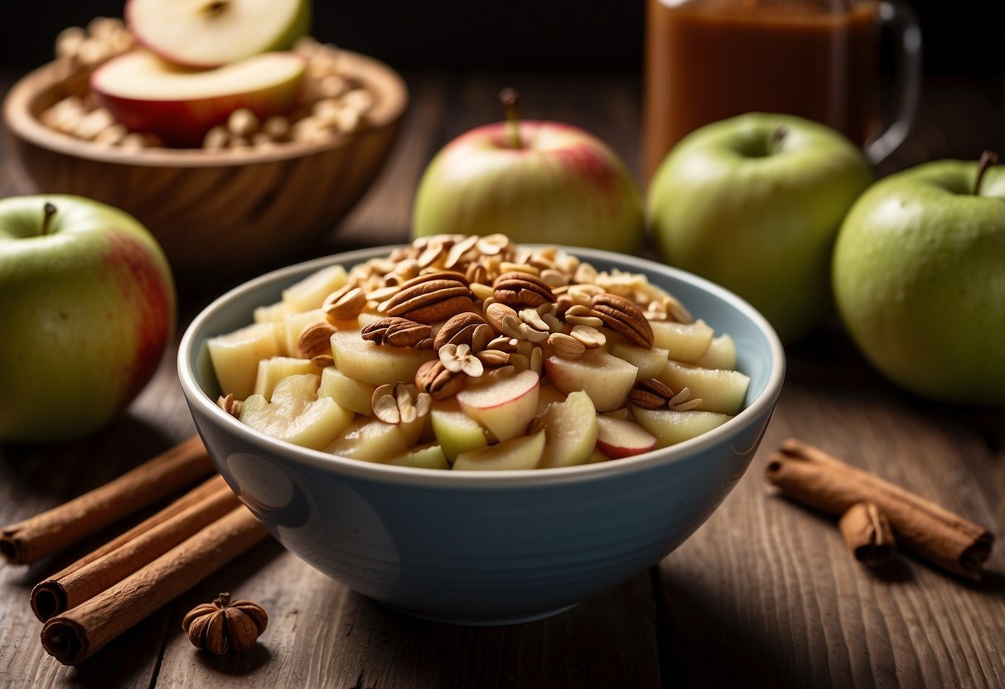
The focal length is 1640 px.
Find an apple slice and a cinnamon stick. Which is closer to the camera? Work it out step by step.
Apple slice: pixel (193, 93), depth: about 63.5 cm
Cinnamon stick: pixel (150, 588), depth: about 43.4 cm
Comparison: 43.4 < 63.5
Closer to the camera: cinnamon stick
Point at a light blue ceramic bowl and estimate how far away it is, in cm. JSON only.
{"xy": [485, 513], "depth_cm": 38.3}
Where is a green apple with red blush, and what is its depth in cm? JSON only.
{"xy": [531, 185], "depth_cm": 59.0}
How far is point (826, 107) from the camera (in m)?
0.676
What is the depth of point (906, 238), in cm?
53.3
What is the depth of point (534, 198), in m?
0.588
